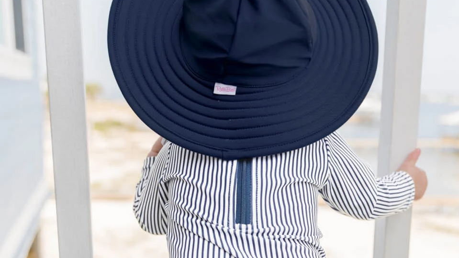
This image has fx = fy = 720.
Q: I need the actual distance from the navy sun hat at (240, 37) to the hat crown at (247, 23), not the on-screen one. I need it in cm. No need to be exact.
A: 2 cm
